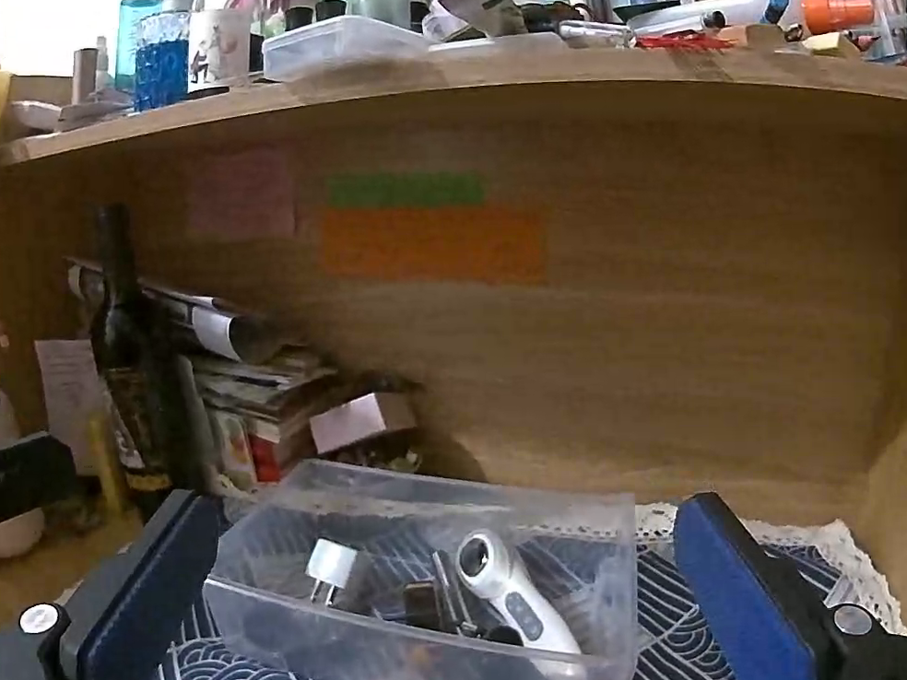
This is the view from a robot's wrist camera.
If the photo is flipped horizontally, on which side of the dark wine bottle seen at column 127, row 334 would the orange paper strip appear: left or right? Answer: left
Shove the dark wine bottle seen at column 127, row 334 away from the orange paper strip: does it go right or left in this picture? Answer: left
